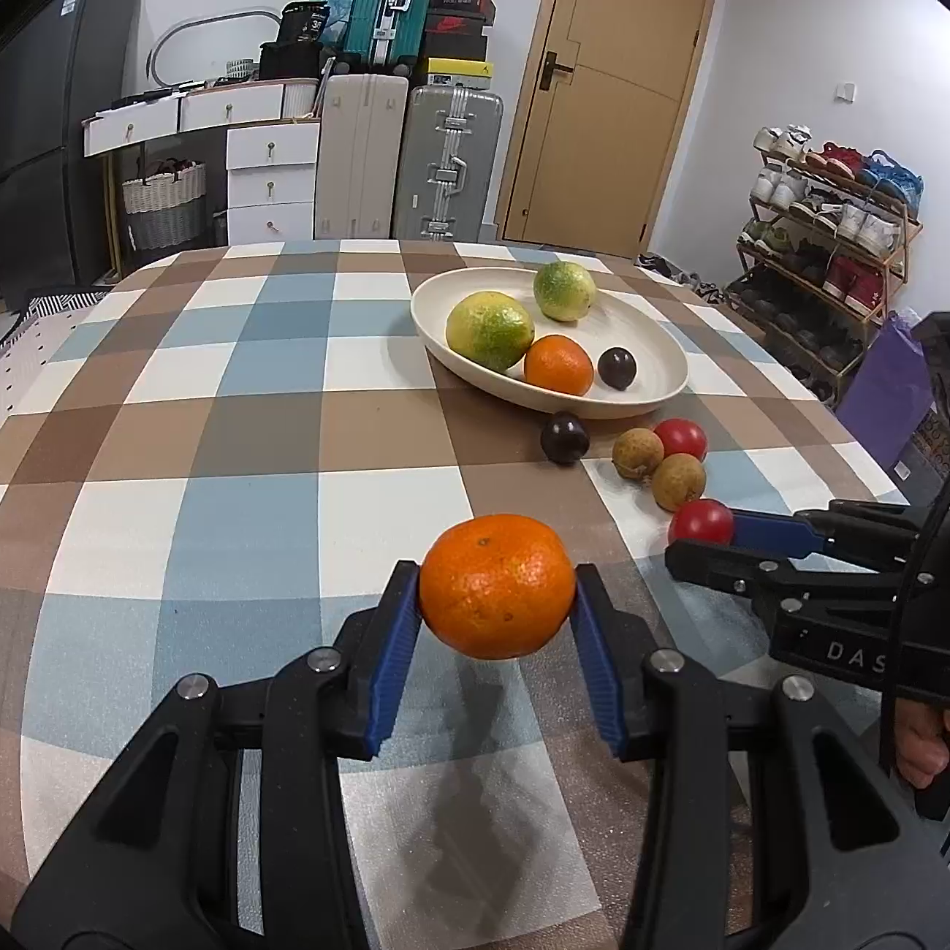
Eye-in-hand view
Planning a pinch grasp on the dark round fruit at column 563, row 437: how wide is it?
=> 2.3 cm.
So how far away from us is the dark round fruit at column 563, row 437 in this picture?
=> 21.8 cm.
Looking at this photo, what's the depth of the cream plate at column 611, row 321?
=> 36.4 cm.
